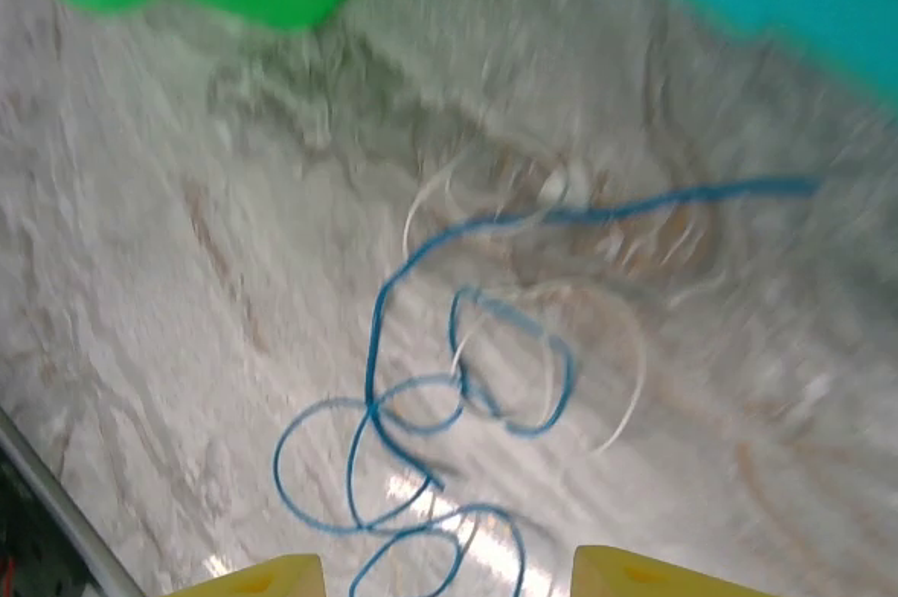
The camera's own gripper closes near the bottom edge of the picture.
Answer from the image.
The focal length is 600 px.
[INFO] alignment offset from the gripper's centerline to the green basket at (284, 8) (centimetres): left 7 and up 10
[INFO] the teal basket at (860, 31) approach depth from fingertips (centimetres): 12
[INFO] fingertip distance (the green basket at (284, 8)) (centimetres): 26
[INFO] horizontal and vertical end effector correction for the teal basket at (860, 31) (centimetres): right 12 and up 8
